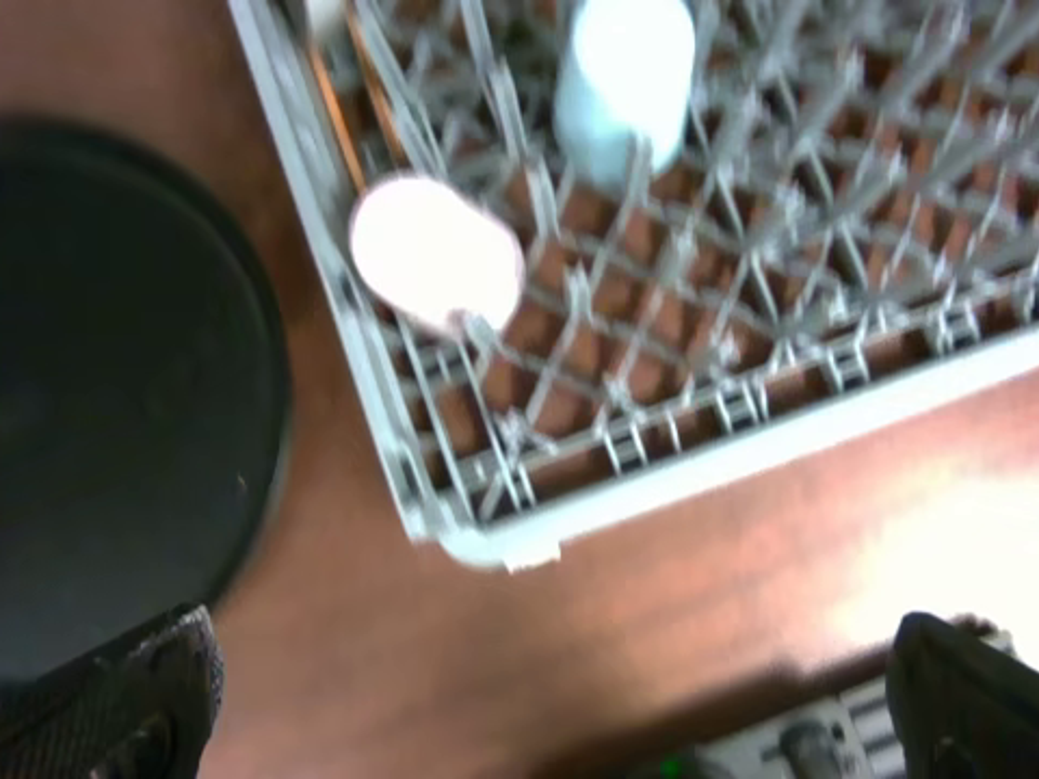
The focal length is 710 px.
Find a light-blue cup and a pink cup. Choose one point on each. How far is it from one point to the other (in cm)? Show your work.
Light-blue cup: at (628, 78), depth ≈ 31.9 cm
Pink cup: at (438, 245), depth ≈ 32.1 cm
Difference across the image ≈ 11.5 cm
Depth difference = 32.1 - 31.9 = 0.2 cm
Straight-line distance = √(difference across the image² + depth difference²) = √(11.5² + 0.2²) = 11.5 cm
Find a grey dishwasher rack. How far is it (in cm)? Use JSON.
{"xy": [494, 509], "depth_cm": 39.9}
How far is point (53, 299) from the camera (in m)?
0.435
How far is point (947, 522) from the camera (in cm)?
40.5
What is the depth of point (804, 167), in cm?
41.4
